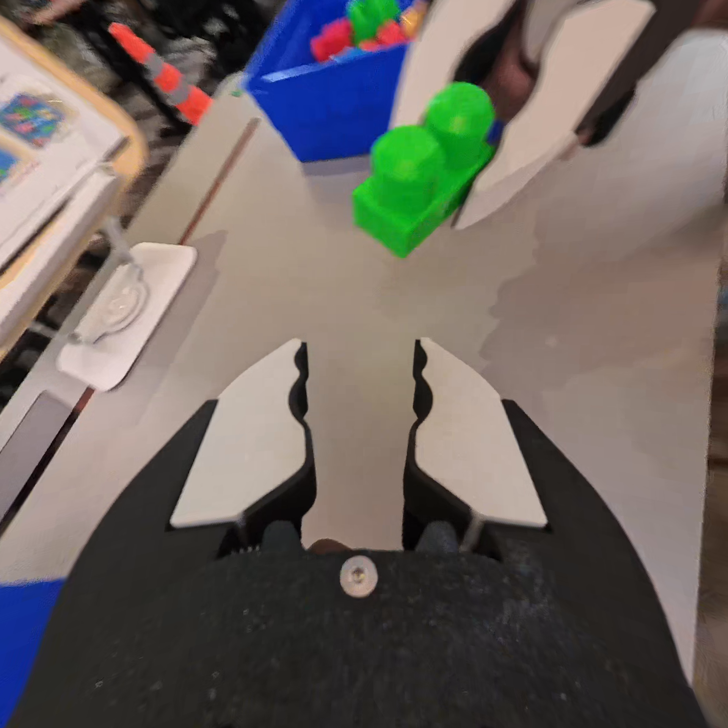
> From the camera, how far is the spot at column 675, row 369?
19.9 cm
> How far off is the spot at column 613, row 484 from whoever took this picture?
18.7 cm
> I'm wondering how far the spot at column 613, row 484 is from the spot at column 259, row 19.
370.5 cm
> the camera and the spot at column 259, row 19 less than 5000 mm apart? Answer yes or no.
yes
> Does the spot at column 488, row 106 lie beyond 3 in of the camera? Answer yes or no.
yes
